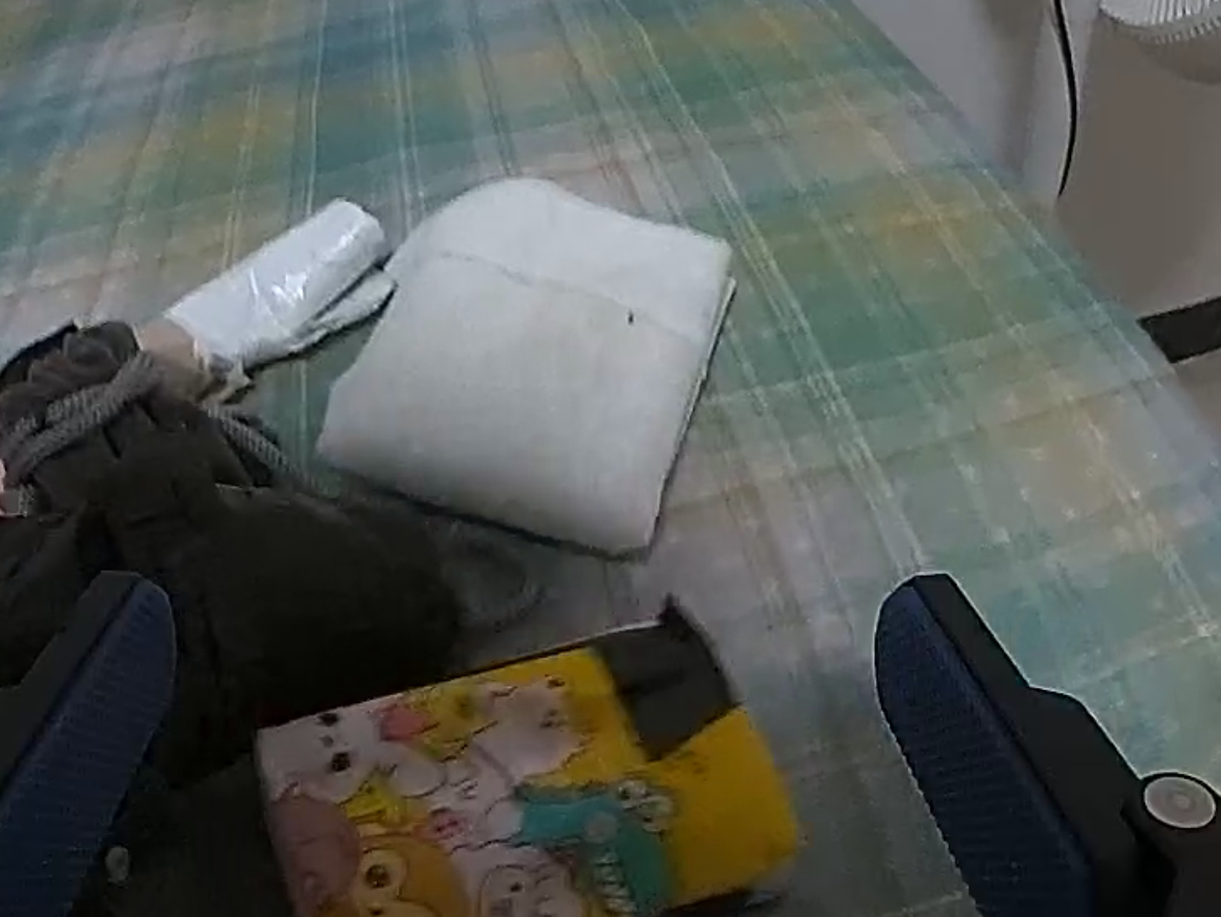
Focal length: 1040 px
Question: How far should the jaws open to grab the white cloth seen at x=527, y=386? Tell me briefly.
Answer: The white cloth seen at x=527, y=386: about 6.9 cm.

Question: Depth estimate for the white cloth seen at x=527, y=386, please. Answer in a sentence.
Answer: Its depth is about 20.8 cm.

